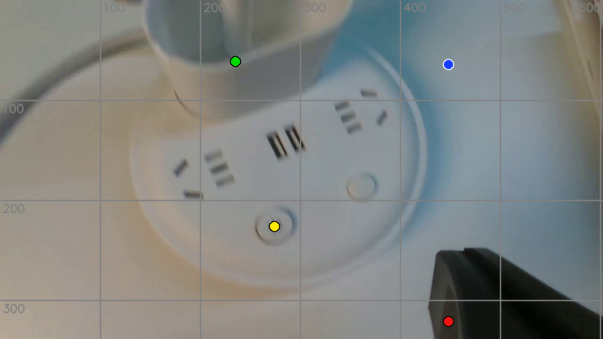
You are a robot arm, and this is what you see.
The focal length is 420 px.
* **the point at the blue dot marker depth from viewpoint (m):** 0.23
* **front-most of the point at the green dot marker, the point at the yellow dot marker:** point at the green dot marker
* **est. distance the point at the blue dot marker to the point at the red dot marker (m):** 0.17
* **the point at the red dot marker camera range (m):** 0.10
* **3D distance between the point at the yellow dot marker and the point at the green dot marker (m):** 0.07
